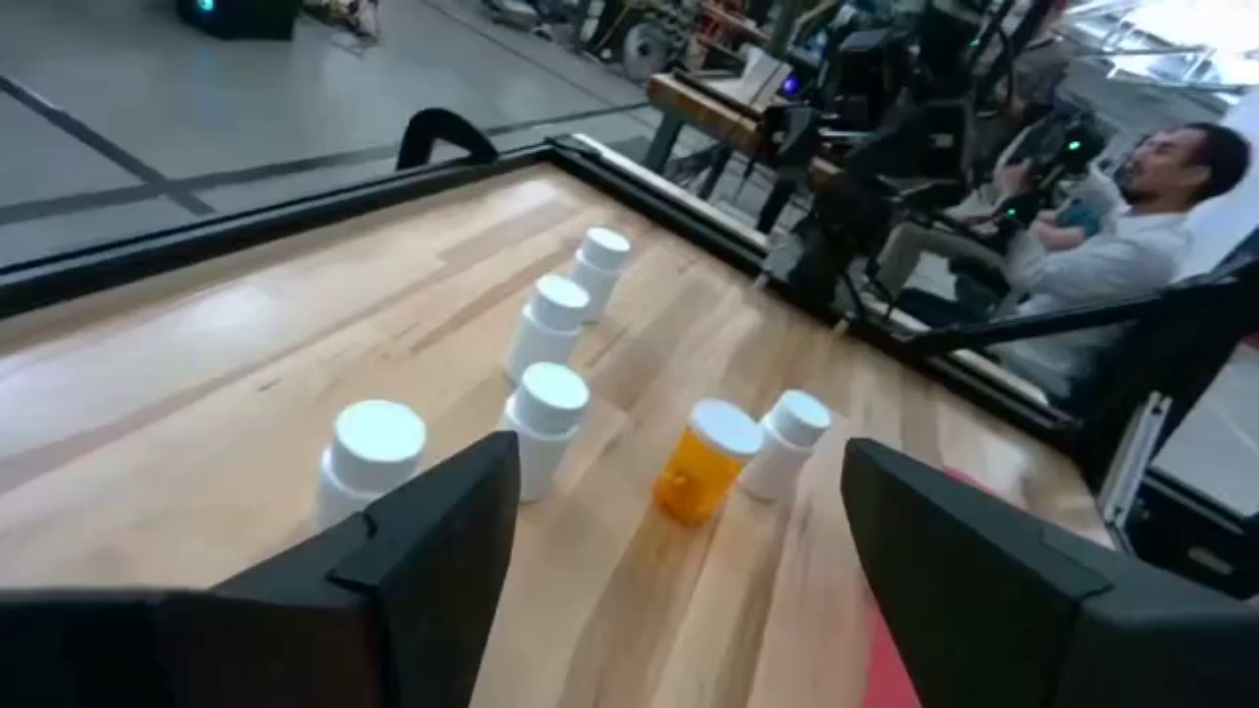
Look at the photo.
how far away is the white bottle at (547,402) from the orange bottle at (722,435)
Options: 0.106 meters | 0.166 meters
0.106 meters
How big is the orange bottle at (722,435) along its longest side?
Options: 0.163 meters | 0.037 meters | 0.078 meters | 0.342 meters
0.078 meters
Hey, how wide's the orange bottle at (722,435)?
Options: 0.039 meters | 0.024 meters | 0.063 meters | 0.102 meters
0.039 meters
Tell me how far into the scene the white bottle at (547,402) sits, measured from the camera.
Options: 0.155 meters | 0.076 meters | 0.315 meters | 0.037 meters
0.315 meters
